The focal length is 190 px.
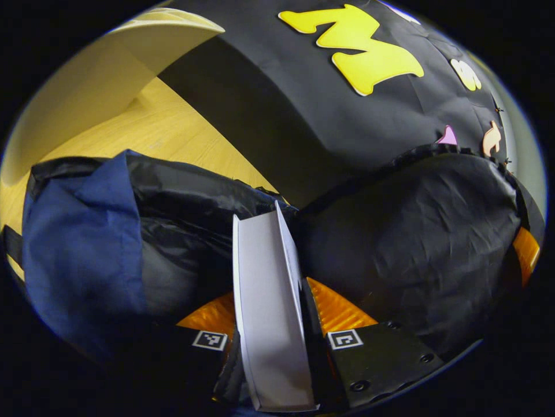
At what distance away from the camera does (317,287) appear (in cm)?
12.5

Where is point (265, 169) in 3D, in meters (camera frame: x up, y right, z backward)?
(0.118, -0.033, -0.475)

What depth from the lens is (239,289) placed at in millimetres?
101

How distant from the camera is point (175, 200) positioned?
14.5cm

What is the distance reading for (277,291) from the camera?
9.9 cm

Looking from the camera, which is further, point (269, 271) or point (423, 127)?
point (423, 127)

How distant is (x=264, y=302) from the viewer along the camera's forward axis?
9.5cm

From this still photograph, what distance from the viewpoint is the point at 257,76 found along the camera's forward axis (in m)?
0.289

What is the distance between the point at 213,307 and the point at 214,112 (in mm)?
415

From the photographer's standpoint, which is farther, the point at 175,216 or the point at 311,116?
the point at 311,116

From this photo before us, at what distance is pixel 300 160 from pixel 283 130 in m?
0.100

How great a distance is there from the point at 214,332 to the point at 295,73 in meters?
0.467

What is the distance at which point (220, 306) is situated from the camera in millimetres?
101

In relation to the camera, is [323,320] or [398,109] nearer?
[323,320]

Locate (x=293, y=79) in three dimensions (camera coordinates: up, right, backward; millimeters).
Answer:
(320, 35, -303)

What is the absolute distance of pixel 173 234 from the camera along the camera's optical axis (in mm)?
165

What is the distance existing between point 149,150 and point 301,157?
35.0cm
